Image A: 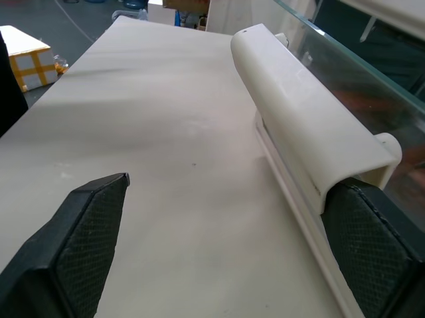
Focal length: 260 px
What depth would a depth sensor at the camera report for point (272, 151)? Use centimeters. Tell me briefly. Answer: It's 29.3 centimetres away.
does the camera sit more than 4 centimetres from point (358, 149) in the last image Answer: yep
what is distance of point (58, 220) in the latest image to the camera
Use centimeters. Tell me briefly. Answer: Looks like 6.5 centimetres.
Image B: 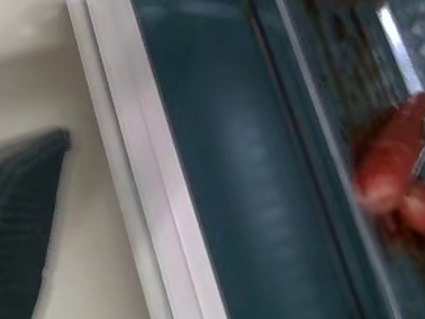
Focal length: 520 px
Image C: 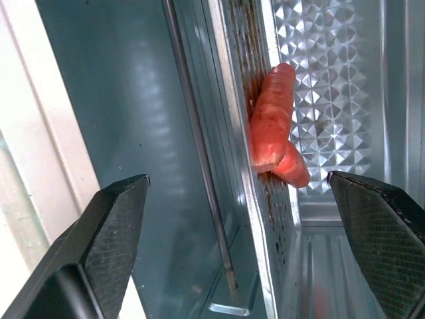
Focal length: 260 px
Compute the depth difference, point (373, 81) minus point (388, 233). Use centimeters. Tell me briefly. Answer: 18.2 centimetres behind.
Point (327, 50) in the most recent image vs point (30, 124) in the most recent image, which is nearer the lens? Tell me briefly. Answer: Looks like point (30, 124) in the most recent image.
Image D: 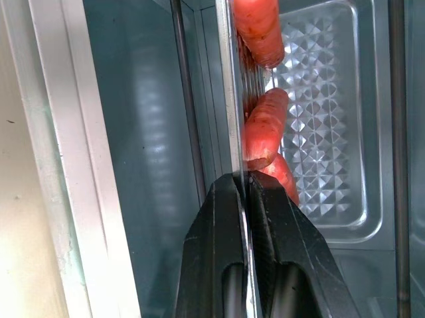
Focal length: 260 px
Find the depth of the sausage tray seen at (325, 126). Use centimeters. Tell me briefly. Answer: I'd estimate 24.5 centimetres.
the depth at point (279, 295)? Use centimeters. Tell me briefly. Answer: It's about 6.0 centimetres away.
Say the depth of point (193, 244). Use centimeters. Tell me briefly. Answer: 6.3 centimetres from the camera.
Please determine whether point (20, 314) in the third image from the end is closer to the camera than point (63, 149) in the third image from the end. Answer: yep
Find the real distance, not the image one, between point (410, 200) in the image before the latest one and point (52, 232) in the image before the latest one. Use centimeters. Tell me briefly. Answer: Around 11.1 centimetres.
